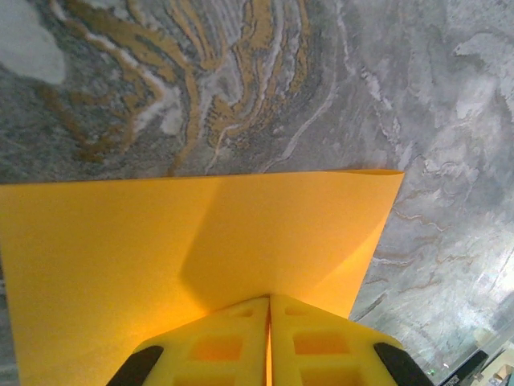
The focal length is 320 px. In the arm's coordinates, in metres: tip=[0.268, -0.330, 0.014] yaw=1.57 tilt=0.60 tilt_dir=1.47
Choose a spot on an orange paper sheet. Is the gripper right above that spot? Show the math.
Orange paper sheet: pixel (113, 263)
Spot straight below the gripper: (265, 312)
Offset right in the image ≈ -0.035 m
Offset up in the image ≈ 0.036 m
Image right, in the arm's axes = (cos(yaw), sin(yaw)) = (cos(1.57), sin(1.57)) = (0.001, 1.000)
Image up, in the arm's axes = (-sin(yaw), cos(yaw)) = (-1.000, 0.001)
Move = offset right × image right + offset up × image up = -0.035 × (0.001, 1.000) + 0.036 × (-1.000, 0.001) = (-0.036, -0.035) m
Target = tip + move = (0.268, -0.330) + (-0.036, -0.035) = (0.232, -0.365) m
Length of the move = √((-0.036)² + (-0.035)²) = 0.050 m
Lined up (within 0.02 m)? 0.050 ≥ 0.02, so no
